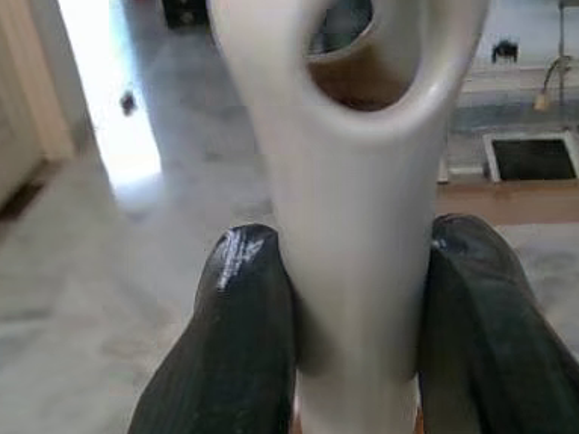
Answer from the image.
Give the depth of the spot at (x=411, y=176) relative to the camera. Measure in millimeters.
70 mm
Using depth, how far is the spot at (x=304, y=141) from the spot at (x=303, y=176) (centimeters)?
0.5 cm
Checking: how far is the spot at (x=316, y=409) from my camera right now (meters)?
0.096 m
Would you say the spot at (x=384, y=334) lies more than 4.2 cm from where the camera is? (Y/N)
Y
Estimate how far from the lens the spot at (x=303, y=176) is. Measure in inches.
2.8 in
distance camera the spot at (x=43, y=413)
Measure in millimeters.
1011 mm
